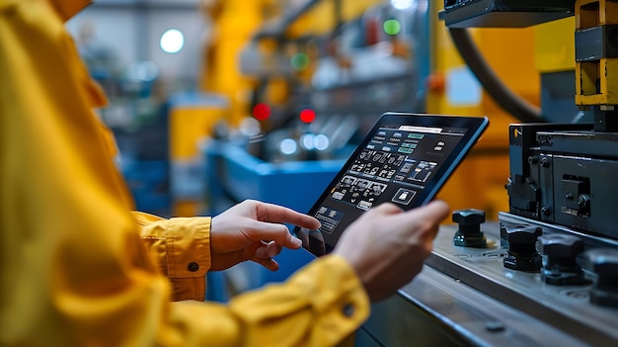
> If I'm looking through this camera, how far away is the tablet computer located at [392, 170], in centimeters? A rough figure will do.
100 cm from the camera.
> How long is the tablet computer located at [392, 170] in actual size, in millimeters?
It comes to about 235 mm.
